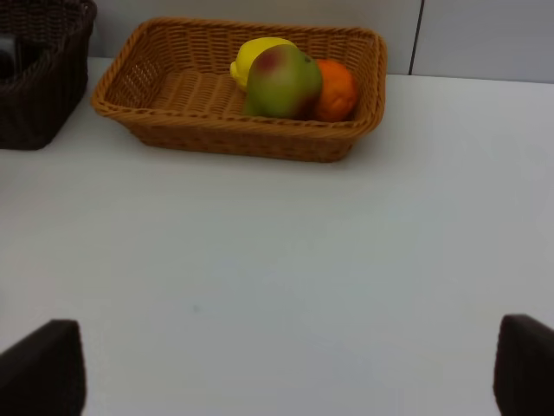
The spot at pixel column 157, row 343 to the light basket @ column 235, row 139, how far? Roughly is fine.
~23 cm

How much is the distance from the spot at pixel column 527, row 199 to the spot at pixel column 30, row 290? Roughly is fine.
~48 cm

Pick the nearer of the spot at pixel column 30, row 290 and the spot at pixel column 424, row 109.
the spot at pixel column 30, row 290

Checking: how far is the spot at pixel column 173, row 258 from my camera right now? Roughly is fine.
~49 cm

